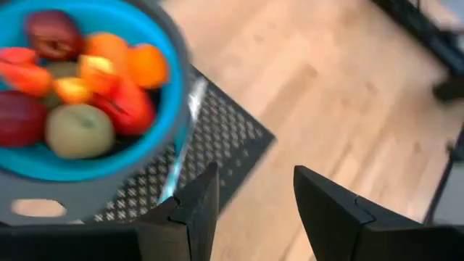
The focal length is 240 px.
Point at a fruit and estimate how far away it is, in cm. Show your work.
Position in the image: (80, 130)
Opposite edges: (77, 104), (82, 158)
Size in pixels = √((82 - 77)² + (158 - 104)²) = 54 px
Actual size ≈ 4.3 cm
Distance from the camera = focal length × actual size / size in pixels = 240 × 4.3 / 54 = 19.1 cm
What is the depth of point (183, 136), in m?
0.28
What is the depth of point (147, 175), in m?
0.26
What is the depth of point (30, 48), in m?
0.21
